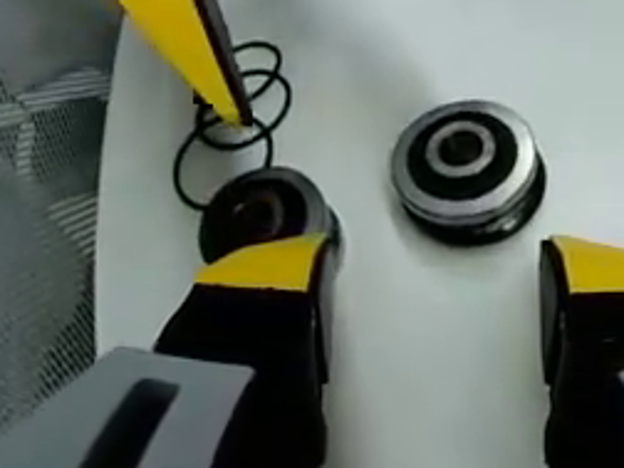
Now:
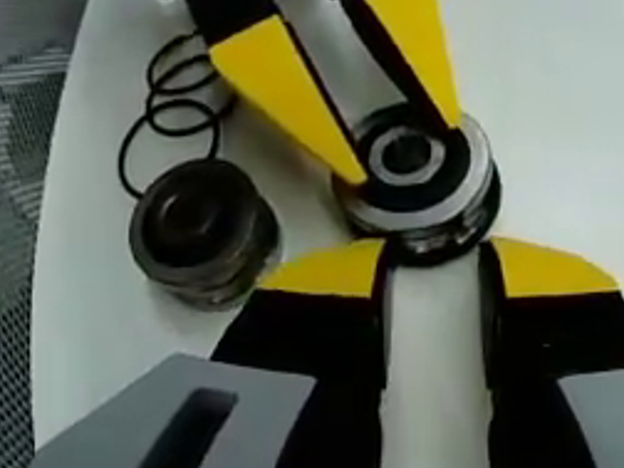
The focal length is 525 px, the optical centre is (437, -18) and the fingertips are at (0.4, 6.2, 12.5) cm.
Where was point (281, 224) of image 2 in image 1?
[341, 222]
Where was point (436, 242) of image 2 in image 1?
[495, 228]
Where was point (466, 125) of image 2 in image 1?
[512, 120]
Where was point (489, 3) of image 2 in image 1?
[522, 8]
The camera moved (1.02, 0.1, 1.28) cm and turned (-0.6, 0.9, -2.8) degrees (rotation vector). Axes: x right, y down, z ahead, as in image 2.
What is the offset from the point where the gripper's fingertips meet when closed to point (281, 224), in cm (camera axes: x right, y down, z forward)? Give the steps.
In image 1: (341, 222)
Lens distortion: too large to triangulate
Depth by eye ≈ 13.7 cm
Right of the camera ≈ -4.6 cm
Down from the camera ≈ 7.0 cm
Offset = (right, down, depth) − fingertips = (-4.6, 7.0, 13.7) − (0.4, 6.2, 12.5) = (-5.0, 0.8, 1.2) cm
Is that point where the fingertips would close? maybe
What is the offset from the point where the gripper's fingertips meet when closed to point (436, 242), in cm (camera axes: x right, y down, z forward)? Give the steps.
In image 1: (495, 228)
Lens distortion: too large to triangulate
Depth by eye ≈ 11.7 cm
Right of the camera ≈ 0.0 cm
Down from the camera ≈ 6.3 cm
Offset = (right, down, depth) − fingertips = (0.0, 6.3, 11.7) − (0.4, 6.2, 12.5) = (-0.4, 0.1, -0.8) cm
Is that point where the fingertips would close? yes
